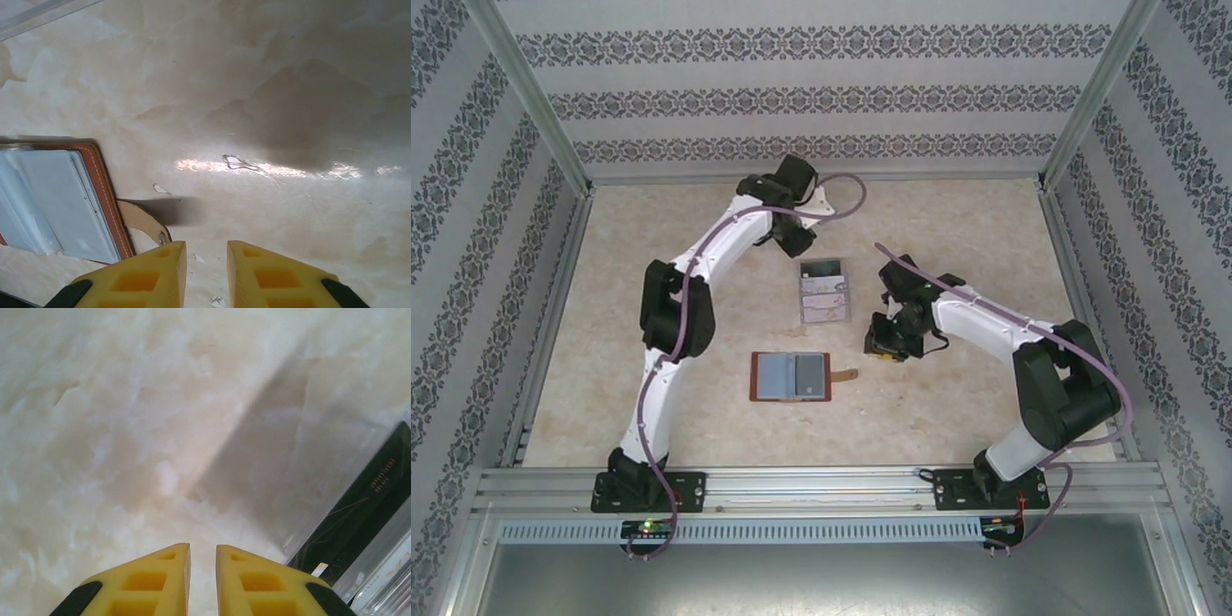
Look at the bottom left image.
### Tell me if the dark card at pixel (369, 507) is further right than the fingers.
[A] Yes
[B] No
[A] Yes

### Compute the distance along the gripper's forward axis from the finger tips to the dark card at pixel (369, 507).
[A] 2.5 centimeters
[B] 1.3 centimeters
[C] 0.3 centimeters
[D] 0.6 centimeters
[A] 2.5 centimeters

